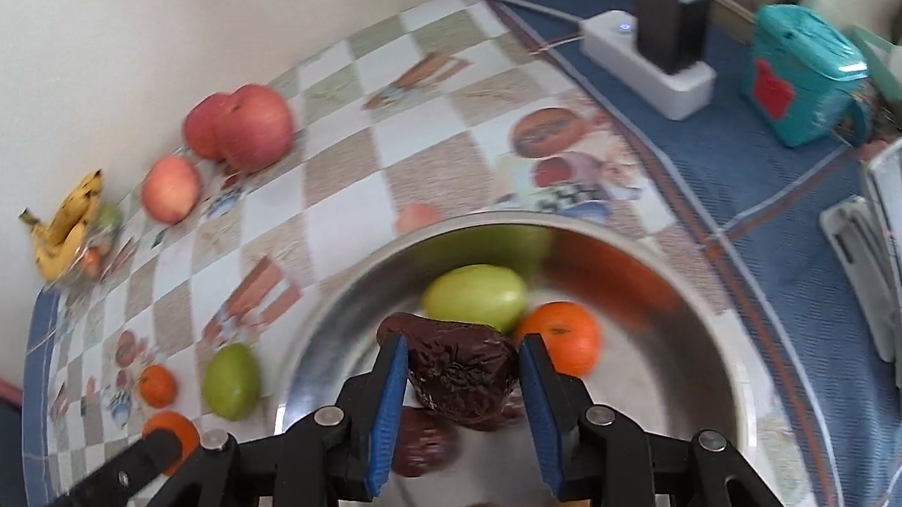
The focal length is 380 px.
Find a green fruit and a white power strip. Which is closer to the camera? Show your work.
Green fruit: at (476, 294), depth: about 17.2 cm
White power strip: at (681, 94), depth: about 21.3 cm
Depths: 17.2 < 21.3
Answer: green fruit
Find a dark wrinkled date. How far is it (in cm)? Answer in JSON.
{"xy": [462, 367], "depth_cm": 10.8}
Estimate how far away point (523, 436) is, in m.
0.17
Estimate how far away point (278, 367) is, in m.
0.22
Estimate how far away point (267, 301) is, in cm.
23.8
